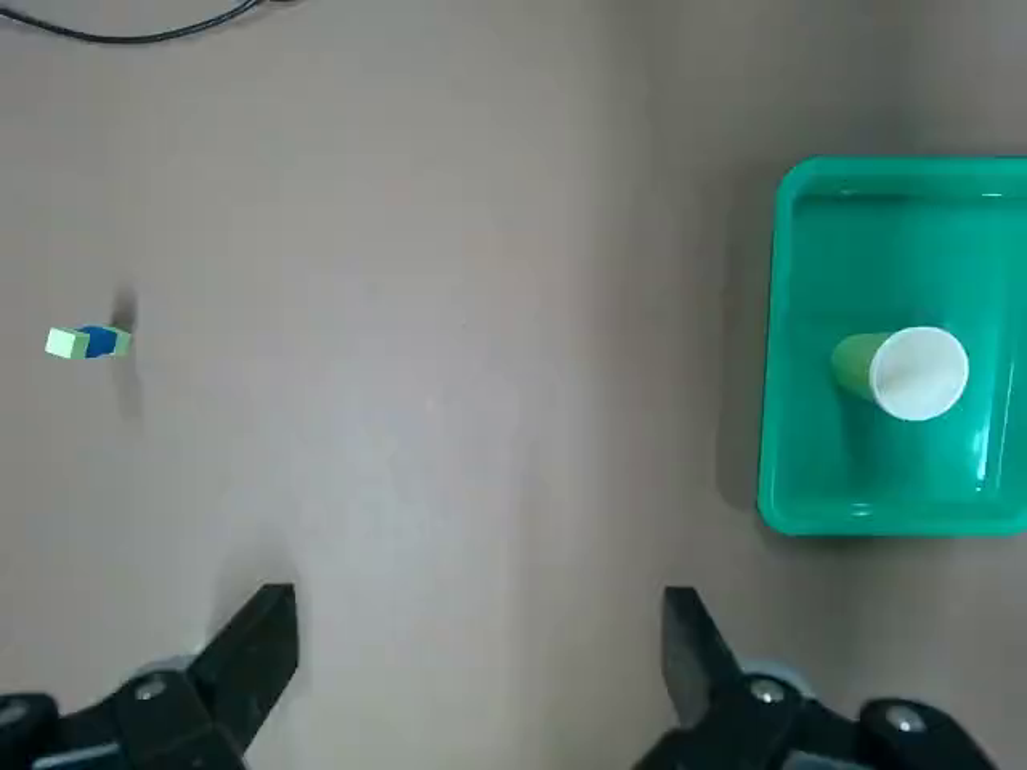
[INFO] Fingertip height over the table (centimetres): 42.6
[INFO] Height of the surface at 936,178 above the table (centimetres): 2.8
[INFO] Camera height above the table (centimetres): 57.4
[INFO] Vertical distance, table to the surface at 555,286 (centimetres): 0.0
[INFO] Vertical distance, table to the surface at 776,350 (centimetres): 2.9
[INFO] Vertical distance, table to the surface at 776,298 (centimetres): 2.9
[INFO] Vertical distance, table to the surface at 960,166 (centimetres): 3.0
